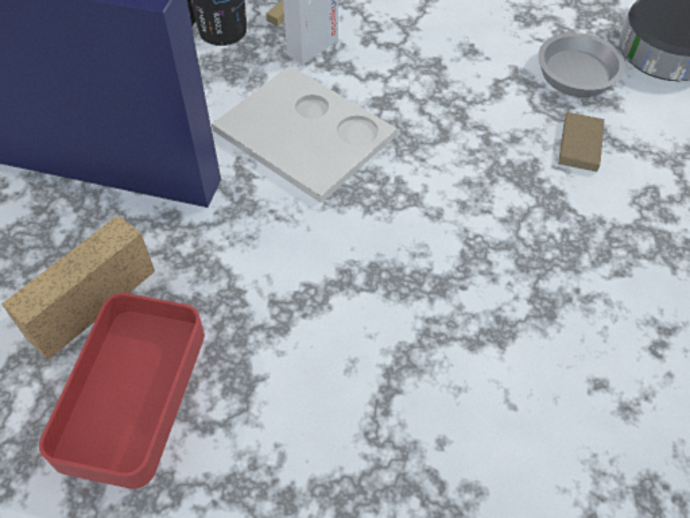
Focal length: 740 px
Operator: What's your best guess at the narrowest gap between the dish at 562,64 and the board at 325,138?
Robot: about 140 millimeters
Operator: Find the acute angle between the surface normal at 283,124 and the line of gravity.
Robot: about 0°
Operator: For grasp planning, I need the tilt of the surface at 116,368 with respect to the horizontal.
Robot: about 0°
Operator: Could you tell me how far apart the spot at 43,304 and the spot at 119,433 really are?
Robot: about 90 millimeters
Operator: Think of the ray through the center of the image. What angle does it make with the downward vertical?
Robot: about 35°
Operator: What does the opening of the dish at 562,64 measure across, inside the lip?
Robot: about 63 millimeters
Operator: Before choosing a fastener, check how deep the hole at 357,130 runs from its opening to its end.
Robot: about 4 millimeters
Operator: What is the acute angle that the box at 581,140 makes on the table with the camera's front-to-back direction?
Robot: about 14°
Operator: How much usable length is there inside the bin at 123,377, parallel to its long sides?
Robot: about 110 millimeters
